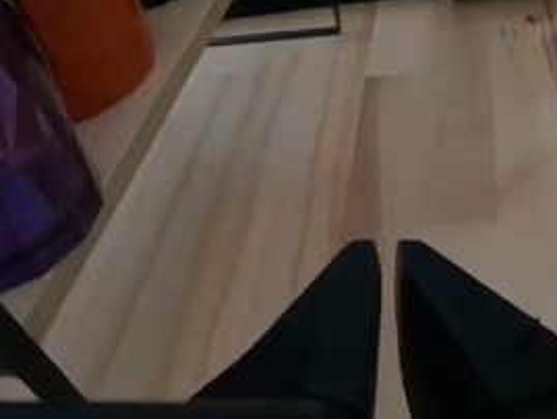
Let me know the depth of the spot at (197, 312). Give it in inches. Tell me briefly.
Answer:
Measured from the camera, the spot at (197, 312) is 15.3in away.
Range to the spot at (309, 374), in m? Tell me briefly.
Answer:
Seen from the camera, the spot at (309, 374) lies at a depth of 0.065m.
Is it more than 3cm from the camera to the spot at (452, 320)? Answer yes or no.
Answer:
Yes
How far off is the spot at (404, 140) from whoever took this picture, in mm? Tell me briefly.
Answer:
From the lens, the spot at (404, 140) is about 443mm away.
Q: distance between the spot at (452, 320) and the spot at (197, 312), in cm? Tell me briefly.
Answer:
Measured in 3D, the distance from the spot at (452, 320) to the spot at (197, 312) is 32.2cm.
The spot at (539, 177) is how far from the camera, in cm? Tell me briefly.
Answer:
The spot at (539, 177) lies at roughly 38.8cm from the camera.
